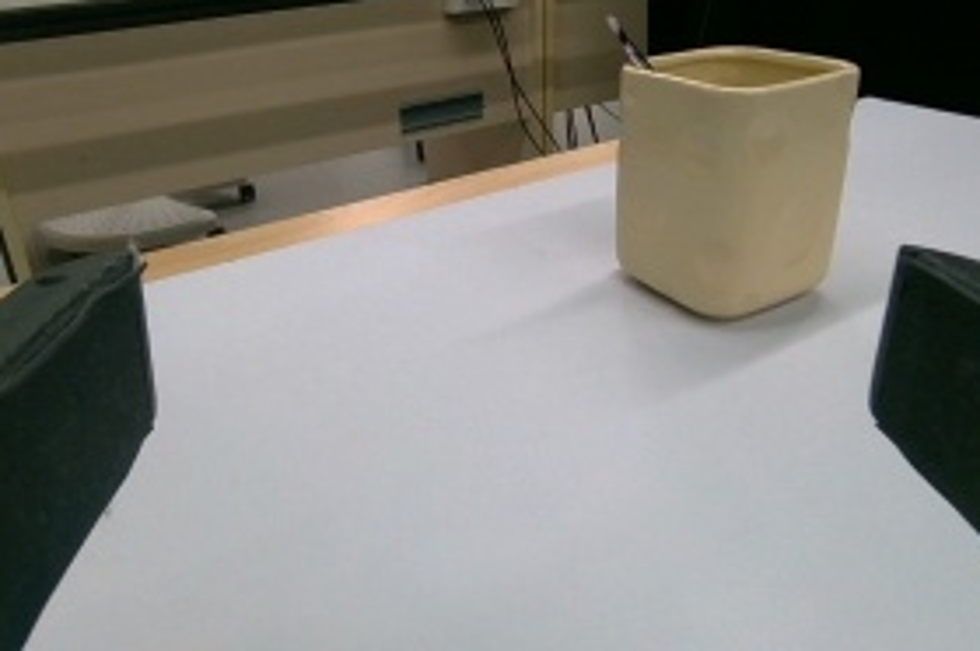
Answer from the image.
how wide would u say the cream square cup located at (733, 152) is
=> Roughly 9.8 cm.
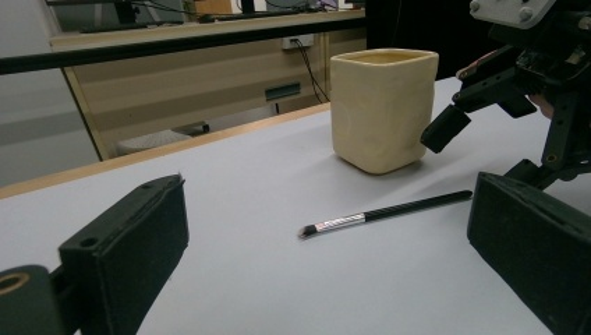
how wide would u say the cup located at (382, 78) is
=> Roughly 9.7 cm.
